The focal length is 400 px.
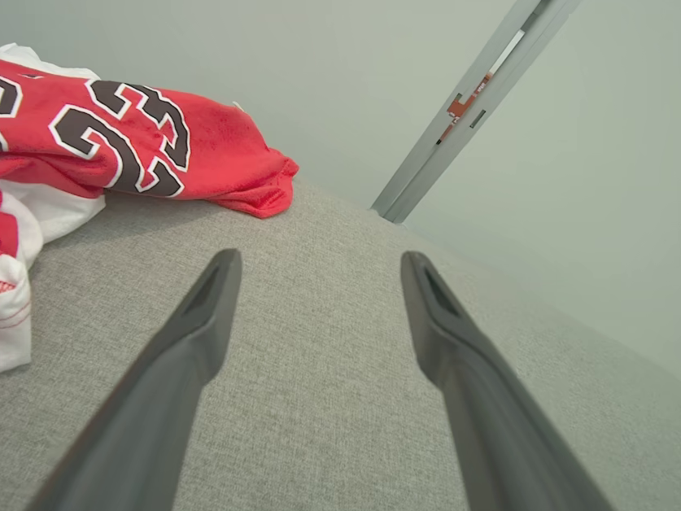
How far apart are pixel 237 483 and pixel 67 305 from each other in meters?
0.124

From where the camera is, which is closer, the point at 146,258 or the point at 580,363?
the point at 146,258

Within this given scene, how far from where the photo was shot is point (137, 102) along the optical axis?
233mm

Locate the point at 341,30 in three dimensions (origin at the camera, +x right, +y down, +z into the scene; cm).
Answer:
(0.2, -36.4, 62.3)

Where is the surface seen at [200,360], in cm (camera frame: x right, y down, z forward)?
(-2.8, 2.1, 7.7)

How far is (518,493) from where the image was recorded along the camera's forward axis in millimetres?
59

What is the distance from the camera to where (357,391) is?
254 millimetres

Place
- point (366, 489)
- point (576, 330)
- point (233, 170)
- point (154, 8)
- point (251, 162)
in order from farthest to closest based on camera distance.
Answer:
1. point (154, 8)
2. point (576, 330)
3. point (251, 162)
4. point (233, 170)
5. point (366, 489)

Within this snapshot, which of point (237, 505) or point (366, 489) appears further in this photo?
point (366, 489)

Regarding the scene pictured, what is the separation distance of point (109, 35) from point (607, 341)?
928 mm

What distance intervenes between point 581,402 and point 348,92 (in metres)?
0.554

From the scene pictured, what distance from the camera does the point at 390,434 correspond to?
244mm

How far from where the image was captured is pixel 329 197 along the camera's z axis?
1.474ft

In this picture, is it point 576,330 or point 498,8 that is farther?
point 498,8

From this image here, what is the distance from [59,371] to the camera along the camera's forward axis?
17.2 centimetres

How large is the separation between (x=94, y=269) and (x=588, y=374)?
0.486 m

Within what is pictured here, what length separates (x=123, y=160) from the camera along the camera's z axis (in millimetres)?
211

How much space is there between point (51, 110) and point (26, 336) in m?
0.118

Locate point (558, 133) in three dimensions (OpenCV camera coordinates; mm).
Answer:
(387, -218, 722)

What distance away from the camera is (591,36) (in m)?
0.632

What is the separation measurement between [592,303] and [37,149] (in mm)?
1064

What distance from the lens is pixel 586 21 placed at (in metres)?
0.621

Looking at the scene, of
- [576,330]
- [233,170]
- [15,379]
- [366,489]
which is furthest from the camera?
[576,330]
